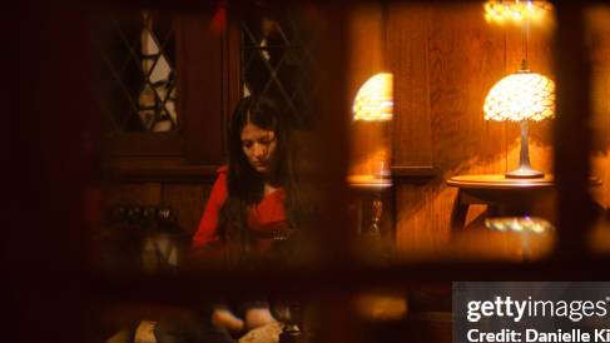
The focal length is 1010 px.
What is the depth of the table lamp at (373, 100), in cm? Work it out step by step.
Edges: (378, 72), (378, 122)
True span ≈ 19.9 cm
Span in pixels = 122 - 72 = 50 px
Depth = focal length · true span / span in pixels = 1010 · 19.9 / 50 = 402.0 cm
